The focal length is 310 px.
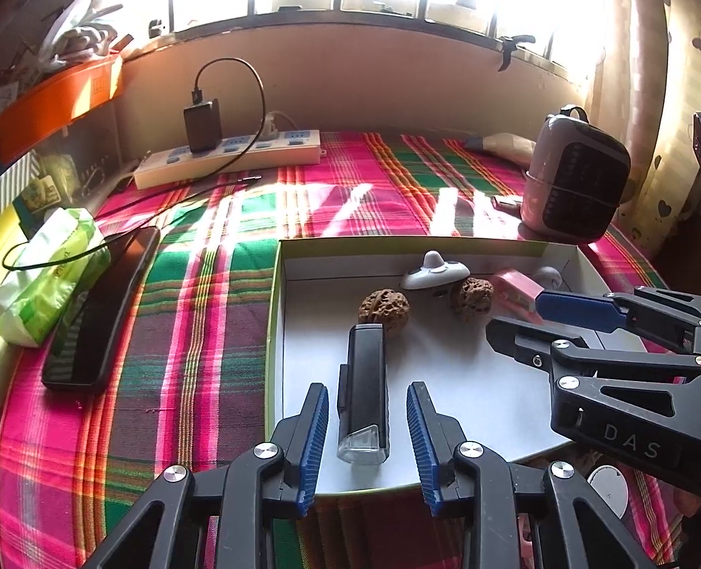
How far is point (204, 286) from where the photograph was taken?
205 mm

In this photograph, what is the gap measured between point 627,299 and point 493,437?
0.344ft

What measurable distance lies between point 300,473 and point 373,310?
108mm

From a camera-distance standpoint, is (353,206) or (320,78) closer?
(353,206)

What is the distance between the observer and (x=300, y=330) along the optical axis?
0.181 metres

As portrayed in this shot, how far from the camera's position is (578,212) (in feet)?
0.801

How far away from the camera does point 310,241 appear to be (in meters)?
0.190

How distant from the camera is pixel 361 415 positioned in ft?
0.389

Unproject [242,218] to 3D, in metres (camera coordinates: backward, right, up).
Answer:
(-0.267, -0.099, 0.062)

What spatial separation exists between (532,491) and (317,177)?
1.103ft

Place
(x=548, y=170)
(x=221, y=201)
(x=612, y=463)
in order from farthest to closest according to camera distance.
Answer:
(x=221, y=201)
(x=548, y=170)
(x=612, y=463)

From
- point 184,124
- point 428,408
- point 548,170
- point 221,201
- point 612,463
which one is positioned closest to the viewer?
point 428,408

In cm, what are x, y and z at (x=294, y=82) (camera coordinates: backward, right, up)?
(-42.3, -9.5, 33.5)

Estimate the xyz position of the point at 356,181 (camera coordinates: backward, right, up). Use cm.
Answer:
(-33.1, 0.5, 11.6)

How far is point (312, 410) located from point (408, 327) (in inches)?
4.07

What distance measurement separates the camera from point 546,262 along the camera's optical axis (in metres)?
0.221

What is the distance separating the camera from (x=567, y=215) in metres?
0.249

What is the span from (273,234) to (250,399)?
14.3cm

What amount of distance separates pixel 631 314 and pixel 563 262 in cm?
12.8

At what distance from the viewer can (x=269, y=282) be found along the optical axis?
210 mm

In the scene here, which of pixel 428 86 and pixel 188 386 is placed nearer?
pixel 188 386

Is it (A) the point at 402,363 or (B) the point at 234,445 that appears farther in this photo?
(A) the point at 402,363

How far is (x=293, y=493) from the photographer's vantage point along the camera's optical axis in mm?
64
